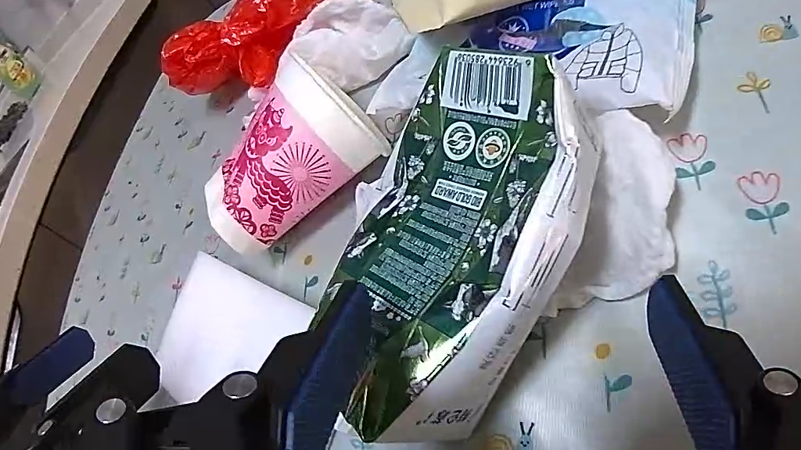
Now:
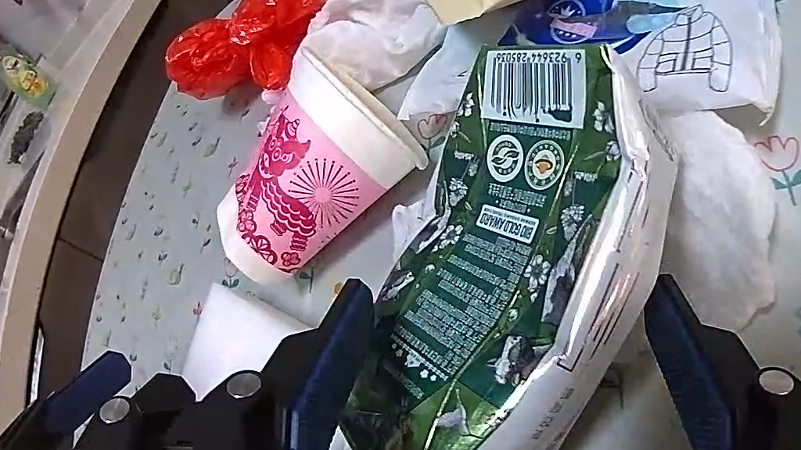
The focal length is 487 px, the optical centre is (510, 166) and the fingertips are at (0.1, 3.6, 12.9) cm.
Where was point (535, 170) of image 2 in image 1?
[485, 152]
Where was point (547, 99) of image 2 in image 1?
[499, 95]
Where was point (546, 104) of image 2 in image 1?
[497, 98]
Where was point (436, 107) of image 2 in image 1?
[400, 104]
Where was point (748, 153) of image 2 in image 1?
[654, 143]
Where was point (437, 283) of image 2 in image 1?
[397, 242]
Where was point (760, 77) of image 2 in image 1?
[666, 82]
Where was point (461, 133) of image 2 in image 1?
[421, 118]
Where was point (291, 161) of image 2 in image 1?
[274, 144]
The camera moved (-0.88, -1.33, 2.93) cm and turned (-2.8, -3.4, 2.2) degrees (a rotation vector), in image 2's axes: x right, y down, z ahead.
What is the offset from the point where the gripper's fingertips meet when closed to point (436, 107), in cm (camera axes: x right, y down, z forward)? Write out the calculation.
Match in image 1: (400, 104)
Lens distortion: small
Corrected for the turn = (400, 104) rotated by (2.8, 3.4, -2.2) degrees = (427, 84)
Parallax in y = 84 - 107 = -23 px
Pixels from centre = 84 - 166 = -82 px
Depth = (focal length · move down - pixels from centre · move ahead) / parallax = (487 · (-1.33) - (-82) · 2.93) / (-23) = (-647.71 - (-240.26)) / (-23) = -407.45 / (-23) = 17.7 cm
Right of the camera = (x - centre x) · depth / focal length = (436 - 510) · 17.7 / 487 = -2.7 cm
Down from the camera = (y - centre y) · depth / focal length = (107 - 166) · 17.7 / 487 = -2.1 cm
Offset = (right, down, depth) - fingertips = (-2.7, -2.1, 17.7) - (0.1, 3.6, 12.9) = (-2.8, -5.7, 4.8) cm
Would the fingertips close on that exact spot? no
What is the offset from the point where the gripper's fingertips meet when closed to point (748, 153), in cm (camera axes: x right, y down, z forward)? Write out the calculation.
Match in image 1: (654, 143)
Lens distortion: too large to triangulate
Depth ≈ 12.0 cm
Right of the camera ≈ 6.4 cm
Down from the camera ≈ -0.3 cm
Offset = (right, down, depth) - fingertips = (6.4, -0.3, 12.0) - (0.1, 3.6, 12.9) = (6.3, -3.9, -0.9) cm
Would the fingertips close on that exact spot? no
